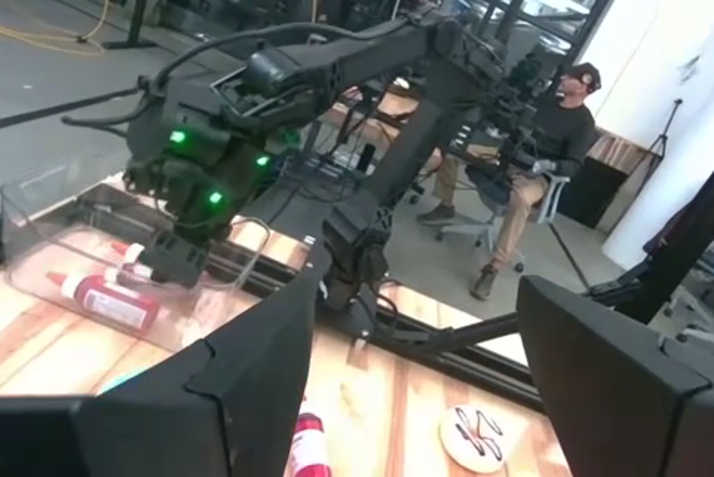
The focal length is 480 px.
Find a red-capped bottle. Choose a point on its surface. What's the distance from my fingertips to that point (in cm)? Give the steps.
Where the fingertips would meet: pixel (423, 298), depth ≈ 11.0 cm
Red-capped bottle: pixel (126, 306), depth ≈ 50.3 cm
Ahead = object depth − fingertip depth = 50.3 − 11.0 = 39.3 cm
Right of the fingertips ≈ -27.5 cm
Down from the fingertips ≈ 7.8 cm
Total distance = √(ahead² + right² + down²) = √(39.3² + (-27.5)² + 7.8²) = 48.6 cm
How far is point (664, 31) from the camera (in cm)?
375.9
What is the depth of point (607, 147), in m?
4.12
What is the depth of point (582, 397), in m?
0.08
